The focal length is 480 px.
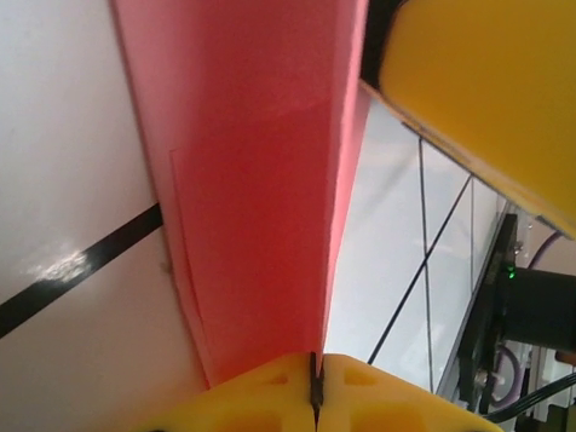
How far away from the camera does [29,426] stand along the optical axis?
0.07 metres

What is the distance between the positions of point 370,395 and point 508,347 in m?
0.38

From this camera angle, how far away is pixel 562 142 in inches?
2.31

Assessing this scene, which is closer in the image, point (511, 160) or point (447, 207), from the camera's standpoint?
point (511, 160)

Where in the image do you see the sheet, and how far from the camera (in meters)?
(252, 153), 0.082 meters

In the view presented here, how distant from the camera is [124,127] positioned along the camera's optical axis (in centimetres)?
7.4

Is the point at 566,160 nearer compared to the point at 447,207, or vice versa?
the point at 566,160

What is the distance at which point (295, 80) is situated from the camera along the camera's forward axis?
7.7 centimetres

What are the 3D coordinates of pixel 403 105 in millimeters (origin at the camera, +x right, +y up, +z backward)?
(17, 16, -69)

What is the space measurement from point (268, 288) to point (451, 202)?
195 mm

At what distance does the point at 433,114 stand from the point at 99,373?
0.06m

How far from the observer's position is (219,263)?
0.09 metres

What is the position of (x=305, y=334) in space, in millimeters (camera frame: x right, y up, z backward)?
(4, -24, -96)

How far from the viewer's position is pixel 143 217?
7.9 cm

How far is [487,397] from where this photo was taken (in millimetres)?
368

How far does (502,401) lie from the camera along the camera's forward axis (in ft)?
1.28

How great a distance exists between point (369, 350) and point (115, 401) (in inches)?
4.49

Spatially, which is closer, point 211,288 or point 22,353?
point 22,353
